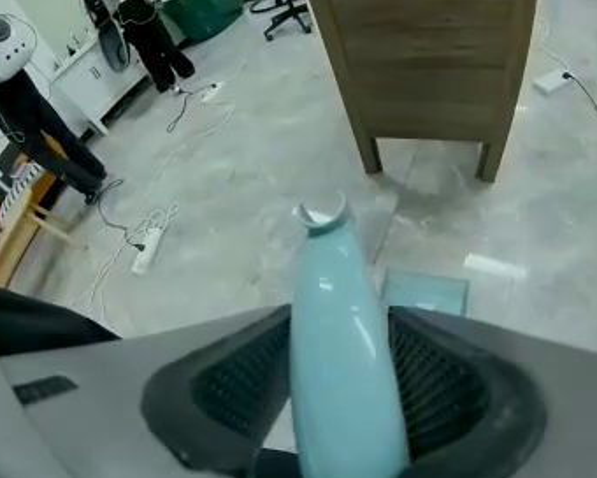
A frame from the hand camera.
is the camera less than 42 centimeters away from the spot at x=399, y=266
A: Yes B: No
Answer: B
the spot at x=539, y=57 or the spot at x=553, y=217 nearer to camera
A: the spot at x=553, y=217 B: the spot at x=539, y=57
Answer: A
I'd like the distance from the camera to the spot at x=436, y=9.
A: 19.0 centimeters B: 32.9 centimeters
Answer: B
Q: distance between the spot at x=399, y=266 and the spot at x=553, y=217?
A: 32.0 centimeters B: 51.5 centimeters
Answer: B
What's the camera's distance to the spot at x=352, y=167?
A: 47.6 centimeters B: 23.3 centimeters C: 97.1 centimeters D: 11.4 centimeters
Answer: C
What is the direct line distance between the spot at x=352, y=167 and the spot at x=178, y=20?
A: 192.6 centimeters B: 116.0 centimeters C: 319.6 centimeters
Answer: C
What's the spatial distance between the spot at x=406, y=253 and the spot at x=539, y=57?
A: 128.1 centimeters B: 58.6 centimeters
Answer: A
